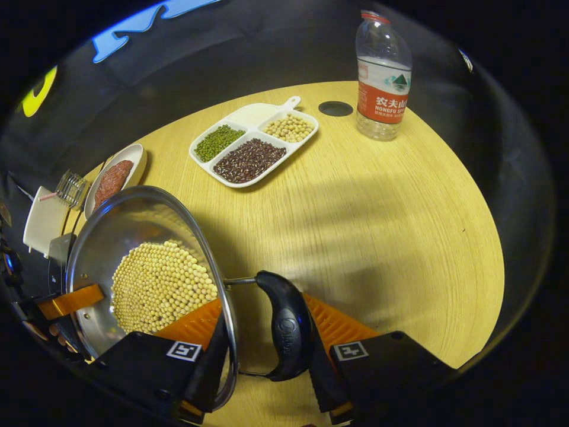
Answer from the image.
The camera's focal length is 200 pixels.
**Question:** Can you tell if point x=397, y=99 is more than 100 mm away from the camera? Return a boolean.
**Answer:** true

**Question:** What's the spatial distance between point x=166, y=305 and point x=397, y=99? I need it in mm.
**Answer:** I'd say 352 mm.

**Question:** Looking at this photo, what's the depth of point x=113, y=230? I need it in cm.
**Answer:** About 16.6 cm from the camera.

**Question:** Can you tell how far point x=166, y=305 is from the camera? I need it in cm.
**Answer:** It's about 15.0 cm away.

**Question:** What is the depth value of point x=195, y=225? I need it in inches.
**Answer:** It's 4.2 in away.

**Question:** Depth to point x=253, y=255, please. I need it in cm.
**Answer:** About 16.9 cm.

